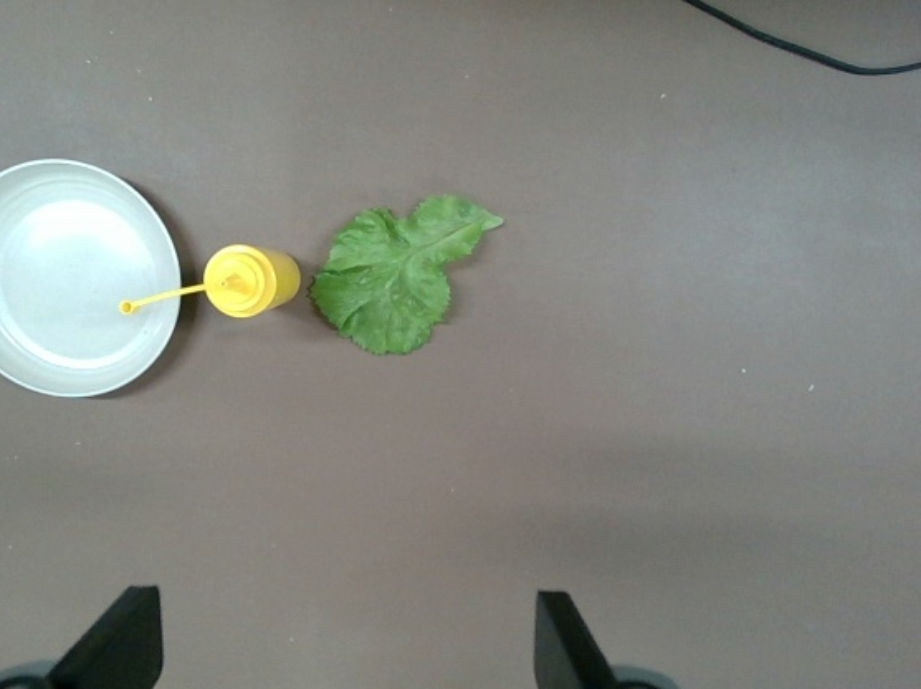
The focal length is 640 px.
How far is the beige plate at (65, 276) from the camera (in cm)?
54.0
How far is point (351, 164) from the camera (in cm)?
54.5
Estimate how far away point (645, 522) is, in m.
0.595
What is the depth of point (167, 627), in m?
0.612
